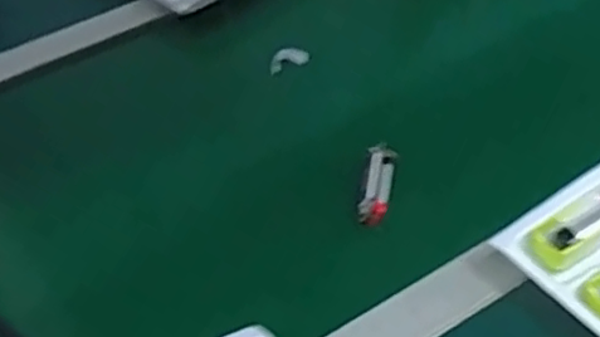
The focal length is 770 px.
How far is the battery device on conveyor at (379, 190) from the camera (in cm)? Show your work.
Edges: (386, 145), (368, 226)
Physical size ≈ 5.9 cm
Apparent size = √((386 − 368)² + (226 − 145)²) = 83 px
Distance from the camera = focal length × physical size ÷ apparent size = 770 × 5.9 ÷ 83 = 54.7 cm
